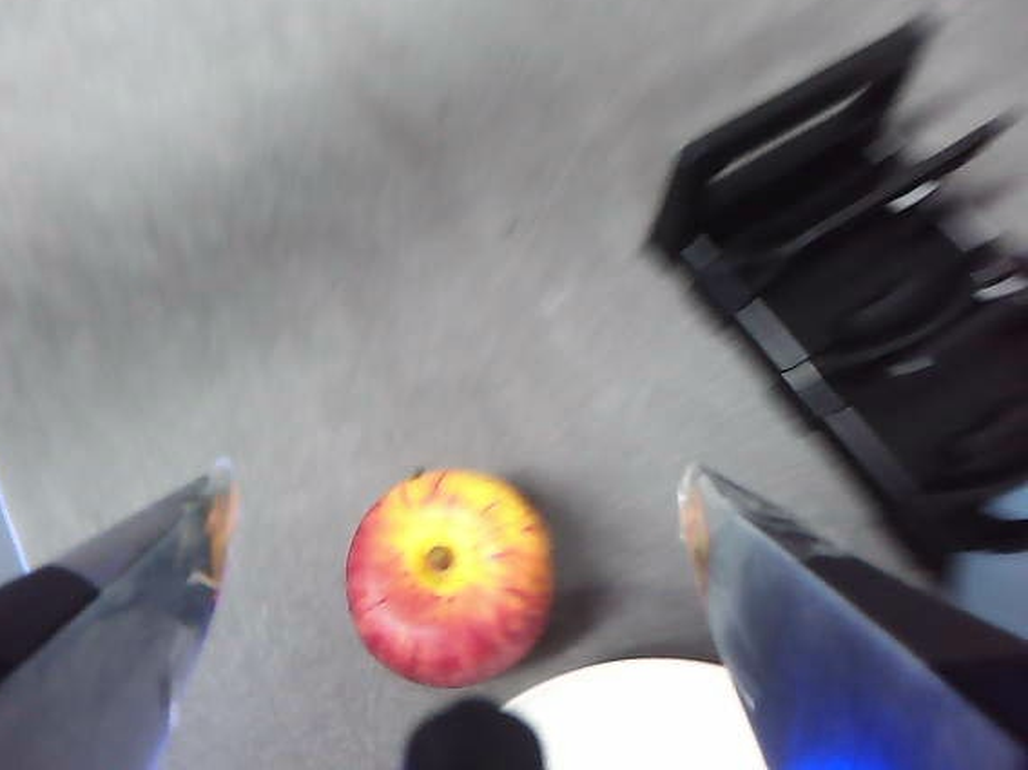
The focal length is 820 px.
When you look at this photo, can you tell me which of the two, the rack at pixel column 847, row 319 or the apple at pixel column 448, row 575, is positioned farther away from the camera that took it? the rack
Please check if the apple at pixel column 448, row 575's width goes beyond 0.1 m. no
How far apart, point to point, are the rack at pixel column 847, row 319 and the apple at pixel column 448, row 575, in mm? approximately 193 mm
